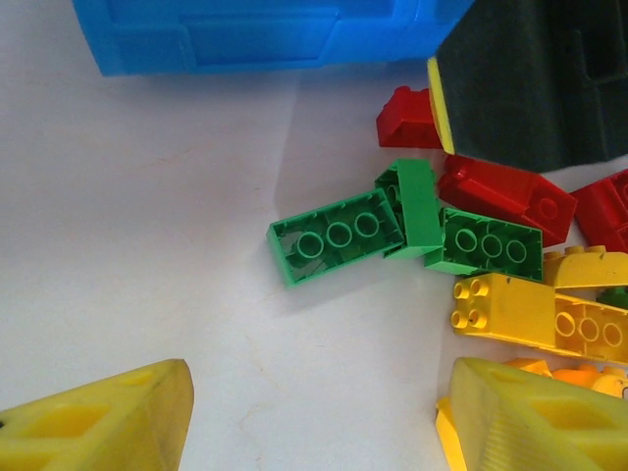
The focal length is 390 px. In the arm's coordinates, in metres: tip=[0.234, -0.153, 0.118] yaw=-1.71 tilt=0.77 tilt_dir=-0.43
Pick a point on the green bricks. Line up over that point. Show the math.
Green bricks: pixel (339, 235)
Going straight down, the gripper lands at: (265, 363)
Offset right in the image ≈ 0.034 m
Offset up in the image ≈ 0.062 m
Image right, in the arm's axes = (cos(yaw), sin(yaw)) = (cos(-1.71), sin(-1.71)) = (-0.139, -0.990)
Image up, in the arm's axes = (-sin(yaw), cos(yaw)) = (0.990, -0.139)
Move = offset right × image right + offset up × image up = 0.034 × (-0.139, -0.990) + 0.062 × (0.990, -0.139) = (0.057, -0.042) m
Target = tip + move = (0.234, -0.153) + (0.057, -0.042) = (0.291, -0.195) m
Length of the move = √(0.057² + (-0.042)²) = 0.071 m
Lined up already (within 0.02 m)? 0.071 ≥ 0.02, so no
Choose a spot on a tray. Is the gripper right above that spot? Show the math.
Tray: pixel (245, 39)
Going straight down, the gripper lands at: (265, 363)
Offset right in the image ≈ -0.019 m
Offset up in the image ≈ 0.149 m
Image right, in the arm's axes = (cos(yaw), sin(yaw)) = (cos(-1.71), sin(-1.71)) = (-0.139, -0.990)
Image up, in the arm's axes = (-sin(yaw), cos(yaw)) = (0.990, -0.139)
Move = offset right × image right + offset up × image up = -0.019 × (-0.139, -0.990) + 0.149 × (0.990, -0.139) = (0.150, -0.002) m
Target = tip + move = (0.234, -0.153) + (0.150, -0.002) = (0.384, -0.155) m
Length of the move = √(0.150² + (-0.002)²) = 0.150 m
Lined up (within 0.02 m)? 0.150 ≥ 0.02, so no
